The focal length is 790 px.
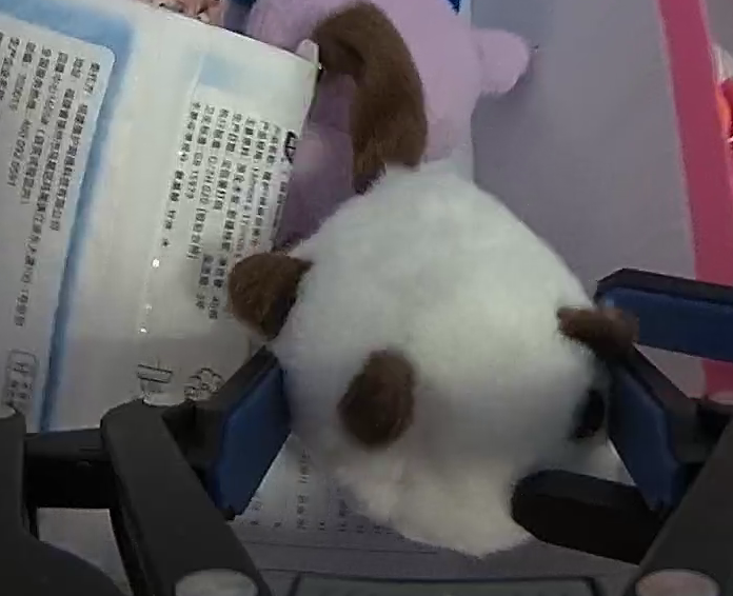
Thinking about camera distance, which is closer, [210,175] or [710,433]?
[710,433]

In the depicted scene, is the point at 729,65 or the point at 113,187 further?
the point at 729,65

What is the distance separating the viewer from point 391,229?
153 mm

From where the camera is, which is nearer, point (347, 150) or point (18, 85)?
point (18, 85)

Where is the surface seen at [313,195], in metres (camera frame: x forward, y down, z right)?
(0.197, -0.026, -0.013)

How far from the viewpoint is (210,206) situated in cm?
17.8

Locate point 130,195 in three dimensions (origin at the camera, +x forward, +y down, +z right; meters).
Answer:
(0.168, -0.022, -0.053)

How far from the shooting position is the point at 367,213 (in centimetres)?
15.8

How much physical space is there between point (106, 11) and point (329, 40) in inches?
2.35

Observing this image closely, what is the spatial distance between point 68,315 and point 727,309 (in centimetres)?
13.9

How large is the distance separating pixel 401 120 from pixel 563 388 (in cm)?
8.2

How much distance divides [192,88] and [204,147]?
0.014 m

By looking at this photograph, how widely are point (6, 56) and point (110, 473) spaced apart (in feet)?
0.342

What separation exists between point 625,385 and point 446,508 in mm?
39

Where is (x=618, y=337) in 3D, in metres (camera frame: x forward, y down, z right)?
(0.138, 0.008, 0.045)

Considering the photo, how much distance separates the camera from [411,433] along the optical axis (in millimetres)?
137

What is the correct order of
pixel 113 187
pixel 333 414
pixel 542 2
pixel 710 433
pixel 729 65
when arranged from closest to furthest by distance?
pixel 710 433 → pixel 333 414 → pixel 113 187 → pixel 542 2 → pixel 729 65

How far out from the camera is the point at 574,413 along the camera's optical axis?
0.449 feet

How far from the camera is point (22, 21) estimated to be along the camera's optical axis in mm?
153

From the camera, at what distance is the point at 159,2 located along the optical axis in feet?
0.614

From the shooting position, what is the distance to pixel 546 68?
0.835ft

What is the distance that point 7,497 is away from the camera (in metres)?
0.077

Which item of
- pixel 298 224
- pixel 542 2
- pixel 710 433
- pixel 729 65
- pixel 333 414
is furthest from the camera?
pixel 729 65
